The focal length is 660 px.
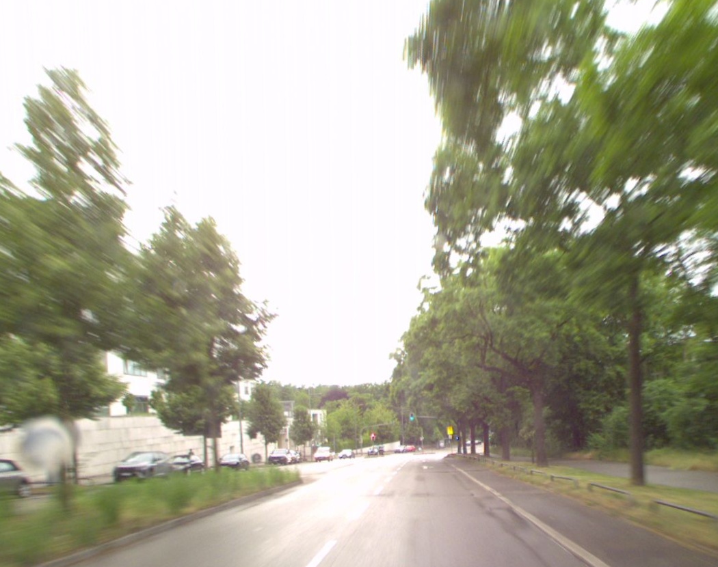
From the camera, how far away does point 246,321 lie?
66.8ft

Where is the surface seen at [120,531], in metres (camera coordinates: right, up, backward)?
(-3.74, -3.83, -10.12)

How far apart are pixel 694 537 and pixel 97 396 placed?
81.4 ft

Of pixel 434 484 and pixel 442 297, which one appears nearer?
pixel 434 484

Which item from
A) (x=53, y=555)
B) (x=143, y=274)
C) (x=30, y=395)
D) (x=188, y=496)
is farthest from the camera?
(x=30, y=395)

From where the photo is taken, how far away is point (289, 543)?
9463mm

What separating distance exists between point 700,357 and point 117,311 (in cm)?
2039

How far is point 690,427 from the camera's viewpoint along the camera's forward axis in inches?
940

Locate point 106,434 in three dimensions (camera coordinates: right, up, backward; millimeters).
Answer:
(-17284, -10317, -45778)

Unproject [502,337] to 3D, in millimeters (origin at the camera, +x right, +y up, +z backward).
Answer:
(5601, -2084, -25466)

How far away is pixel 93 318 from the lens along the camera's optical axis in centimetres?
1133

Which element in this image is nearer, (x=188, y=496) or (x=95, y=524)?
(x=95, y=524)

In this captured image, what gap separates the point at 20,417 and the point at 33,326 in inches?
739

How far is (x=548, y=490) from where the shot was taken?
1688 centimetres

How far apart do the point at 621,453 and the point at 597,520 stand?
20.4m

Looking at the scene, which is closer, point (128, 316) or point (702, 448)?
point (128, 316)

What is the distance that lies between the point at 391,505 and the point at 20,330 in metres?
8.65

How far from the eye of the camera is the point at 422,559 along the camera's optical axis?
25.5 ft

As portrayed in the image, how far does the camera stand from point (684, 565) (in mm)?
6600

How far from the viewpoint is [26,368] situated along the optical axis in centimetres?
2744

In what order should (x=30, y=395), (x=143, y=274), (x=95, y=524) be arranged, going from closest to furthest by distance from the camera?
(x=95, y=524), (x=143, y=274), (x=30, y=395)

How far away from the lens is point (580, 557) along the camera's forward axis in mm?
7388

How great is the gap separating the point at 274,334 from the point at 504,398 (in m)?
20.5
